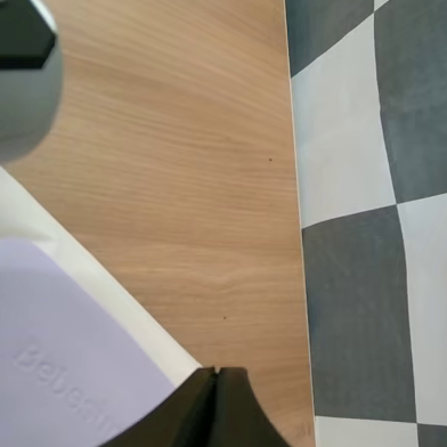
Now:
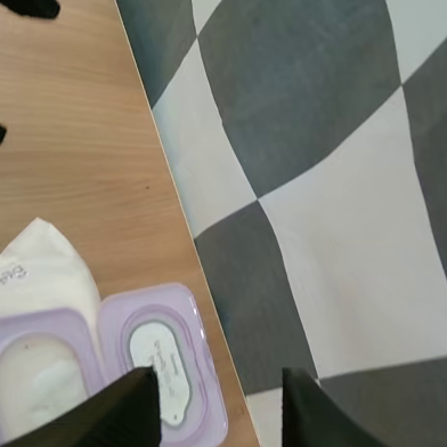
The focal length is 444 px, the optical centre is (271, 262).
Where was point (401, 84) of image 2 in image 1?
out of view
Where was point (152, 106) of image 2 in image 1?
[292, 76]
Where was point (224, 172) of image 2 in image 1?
[362, 165]
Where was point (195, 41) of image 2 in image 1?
[370, 16]
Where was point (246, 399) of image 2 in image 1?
[316, 420]
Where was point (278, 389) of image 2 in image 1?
[360, 420]
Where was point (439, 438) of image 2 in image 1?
out of view
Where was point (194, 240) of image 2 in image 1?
[302, 229]
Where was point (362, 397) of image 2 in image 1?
out of view
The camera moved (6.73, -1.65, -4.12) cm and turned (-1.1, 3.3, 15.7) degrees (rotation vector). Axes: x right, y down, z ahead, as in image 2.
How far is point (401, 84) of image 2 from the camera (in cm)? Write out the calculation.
Same point in image 1: out of view, so can't triangulate
Estimated depth ≈ 25.3 cm
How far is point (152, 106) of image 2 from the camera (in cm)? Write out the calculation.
Same point in image 1: (292, 76)
Lens distortion: small
With the camera's turn undone = (292, 76) rotated by (1.1, -3.3, -15.7) degrees = (214, 70)
Disparity in x = 214 − 152 = 62 px
Pixels from centre = 214 − 271 = -57 px
Depth = (focal length × move right − pixels from centre × move ahead) / disparity = (444 × 6.73 − (-57) × (-4.12)) / 62 = (2988.12 − 234.84) / 62 = 2753.28 / 62 = 44.4 cm
